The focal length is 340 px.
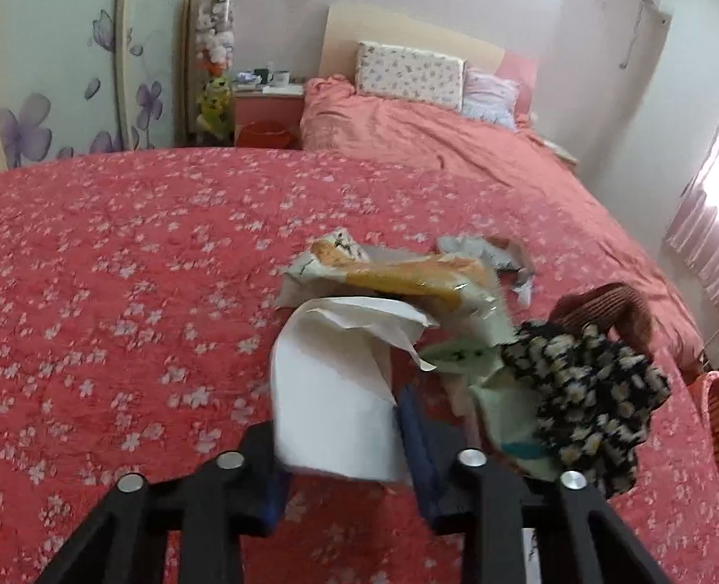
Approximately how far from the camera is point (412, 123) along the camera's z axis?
147.9 centimetres

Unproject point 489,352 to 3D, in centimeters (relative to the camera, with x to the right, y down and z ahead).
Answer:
(6.7, 3.1, 16.6)

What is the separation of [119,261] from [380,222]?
210mm

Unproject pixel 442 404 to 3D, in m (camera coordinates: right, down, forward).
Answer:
(0.044, 0.059, 0.170)

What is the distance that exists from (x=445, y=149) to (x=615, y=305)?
1.330m

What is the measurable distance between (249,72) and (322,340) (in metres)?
2.237

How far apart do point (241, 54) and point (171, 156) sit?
79.66 inches

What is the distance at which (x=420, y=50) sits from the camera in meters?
1.702

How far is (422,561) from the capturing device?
11.0 centimetres

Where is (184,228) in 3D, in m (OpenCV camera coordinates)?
(-0.133, -0.050, 0.235)

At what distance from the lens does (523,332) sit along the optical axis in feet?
0.472

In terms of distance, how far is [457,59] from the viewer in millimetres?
1748

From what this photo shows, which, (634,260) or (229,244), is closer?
(229,244)

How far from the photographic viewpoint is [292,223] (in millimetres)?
262

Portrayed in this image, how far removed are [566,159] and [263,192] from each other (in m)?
2.606

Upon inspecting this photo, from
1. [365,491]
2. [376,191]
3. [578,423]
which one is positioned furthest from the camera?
[376,191]

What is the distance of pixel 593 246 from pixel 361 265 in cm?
36.8

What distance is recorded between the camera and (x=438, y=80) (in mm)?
1771

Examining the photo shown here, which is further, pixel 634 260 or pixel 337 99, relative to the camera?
pixel 337 99

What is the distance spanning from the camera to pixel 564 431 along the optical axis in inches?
4.36

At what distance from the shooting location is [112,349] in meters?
0.152

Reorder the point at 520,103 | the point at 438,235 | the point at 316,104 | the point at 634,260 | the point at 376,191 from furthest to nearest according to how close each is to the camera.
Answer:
the point at 520,103
the point at 316,104
the point at 634,260
the point at 376,191
the point at 438,235

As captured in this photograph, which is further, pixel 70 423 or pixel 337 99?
pixel 337 99
